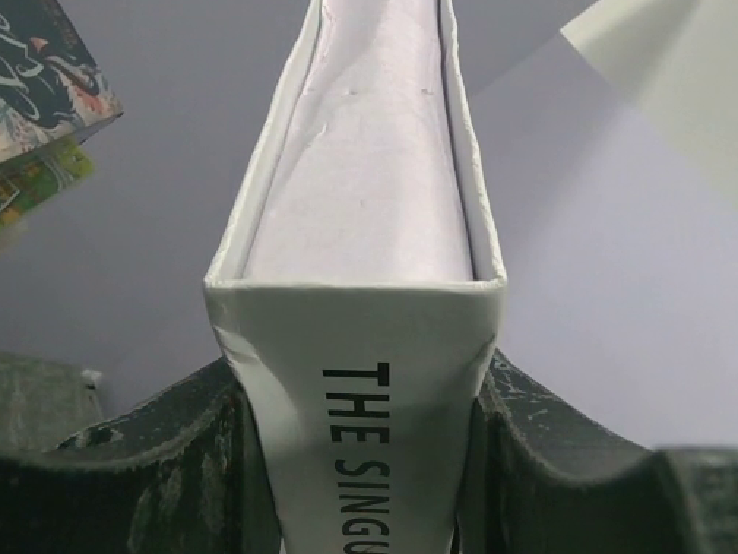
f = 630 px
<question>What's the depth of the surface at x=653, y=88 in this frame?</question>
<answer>35.3 inches</answer>
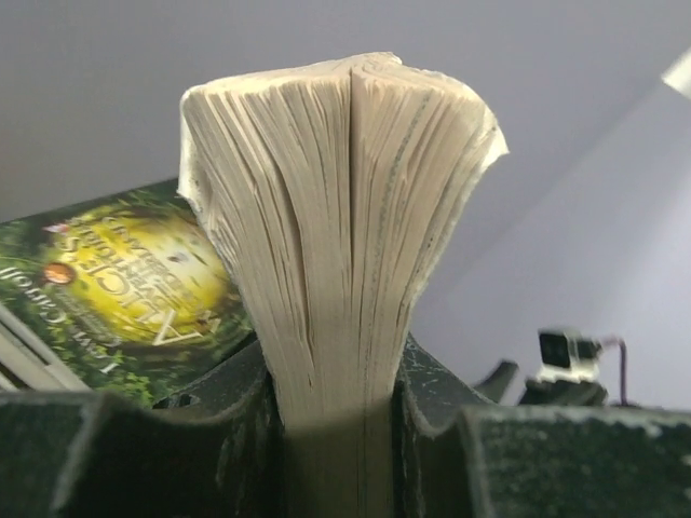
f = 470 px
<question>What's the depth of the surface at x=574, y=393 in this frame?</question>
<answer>16.6 inches</answer>
